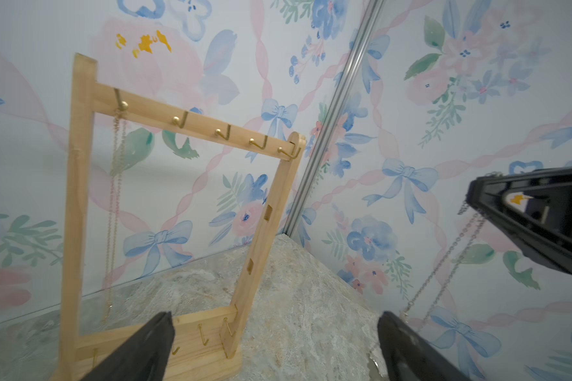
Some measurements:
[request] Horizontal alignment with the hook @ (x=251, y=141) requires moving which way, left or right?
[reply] left
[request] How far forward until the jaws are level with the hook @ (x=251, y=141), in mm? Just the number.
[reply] 179
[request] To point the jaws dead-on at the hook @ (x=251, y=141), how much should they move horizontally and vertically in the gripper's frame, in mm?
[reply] 27 to the left and 30 up
